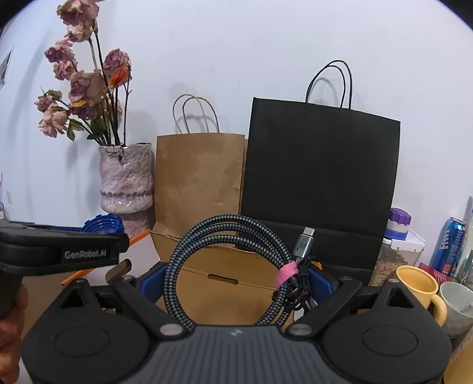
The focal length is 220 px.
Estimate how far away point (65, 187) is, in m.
0.630
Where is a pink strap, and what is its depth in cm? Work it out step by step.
Position in the image: (289, 270)
Edge pixels: (276, 281), (297, 264)
Span in pixels = sqrt((297 - 276)^2 + (281 - 264)^2) = 27 px
Physical span ≈ 1.7 cm
Distance from the camera = focal length * physical span / span in pixels = 220 * 1.7 / 27 = 13.9 cm
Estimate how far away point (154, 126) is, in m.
0.481
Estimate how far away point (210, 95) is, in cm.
43.1
